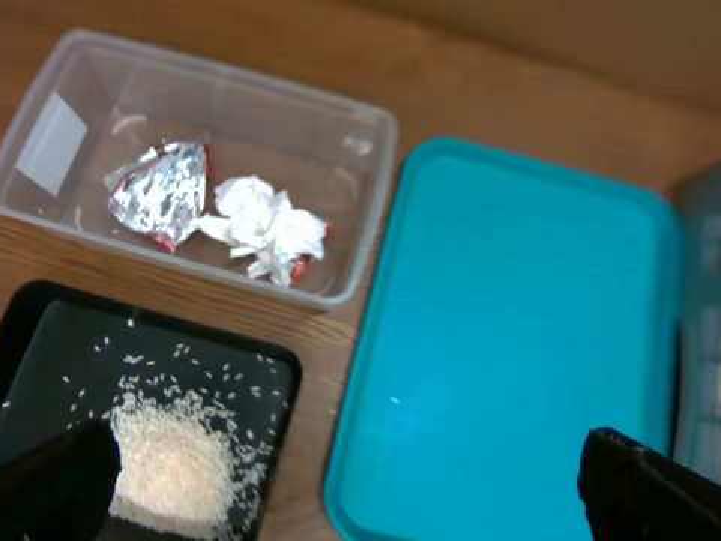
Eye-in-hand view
- depth at the point at <455, 340> (mm): 487
- depth at the point at <174, 95> (mm): 481
- the point at <527, 266> z-depth (mm): 515
- depth at the point at <658, 484> (mm): 73
- range to the point at <344, 486> (mm): 443
- the point at <164, 68> observed depth (mm): 446
- camera depth of the point at <14, 122> (mm): 406
